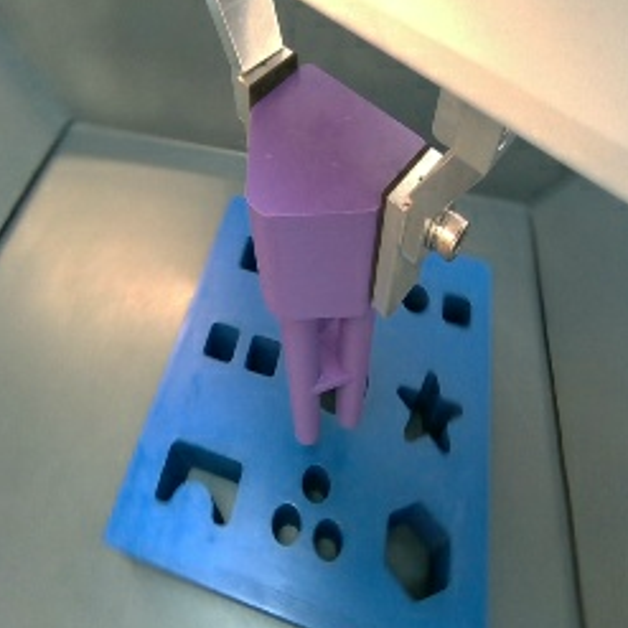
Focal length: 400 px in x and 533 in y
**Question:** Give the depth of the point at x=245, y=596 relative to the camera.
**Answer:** About 0.226 m from the camera.

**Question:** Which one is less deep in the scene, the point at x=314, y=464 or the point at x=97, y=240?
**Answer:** Should be the point at x=314, y=464.

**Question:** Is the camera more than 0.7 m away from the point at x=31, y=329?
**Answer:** no

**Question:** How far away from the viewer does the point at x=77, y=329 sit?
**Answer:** 0.351 m from the camera.

